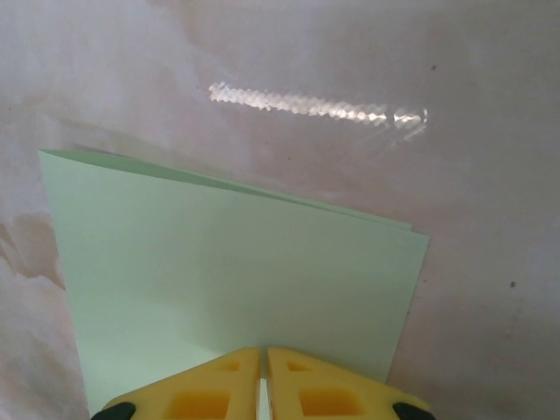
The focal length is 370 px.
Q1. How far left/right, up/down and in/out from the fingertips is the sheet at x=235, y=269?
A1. Left 0.007 m, up 0.025 m and forward 0.006 m.

